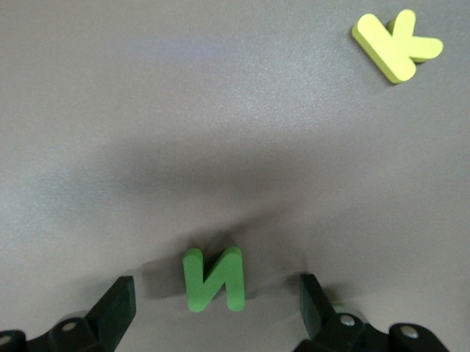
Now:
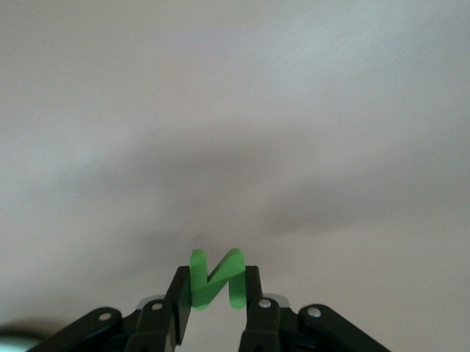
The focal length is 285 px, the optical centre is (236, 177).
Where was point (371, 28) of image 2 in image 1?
[28, 206]
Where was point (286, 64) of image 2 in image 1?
out of view
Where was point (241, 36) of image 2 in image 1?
out of view
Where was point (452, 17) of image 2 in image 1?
[119, 195]
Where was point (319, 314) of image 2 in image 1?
on the gripper
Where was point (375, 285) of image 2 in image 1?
out of view
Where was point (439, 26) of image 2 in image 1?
[106, 203]
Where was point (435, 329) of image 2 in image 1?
out of view
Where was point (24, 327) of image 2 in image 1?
out of view
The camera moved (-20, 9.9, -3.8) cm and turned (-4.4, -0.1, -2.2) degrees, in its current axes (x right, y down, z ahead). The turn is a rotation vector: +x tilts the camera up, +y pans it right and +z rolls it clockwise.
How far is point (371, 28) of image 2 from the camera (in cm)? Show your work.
Match in image 1: (28, 206)
Lens distortion: small
Without the rotation = (28, 206) rotated by (4.4, 0.1, 2.2) degrees = (29, 176)
Shift in x = 29 − 371 = -342 px
Pixels from centre = 29 − 236 = -207 px
Depth = (focal length × move right − pixels from centre × move ahead) ÷ shift = (285 × (-20) − (-207) × (-3.8)) ÷ (-342) = (-5700 − 786.6) ÷ (-342) = -6486.6 ÷ (-342) = 19.0 cm
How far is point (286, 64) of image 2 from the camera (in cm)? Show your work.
Match in image 1: out of view, so can't triangulate
Depth ≈ 19.6 cm
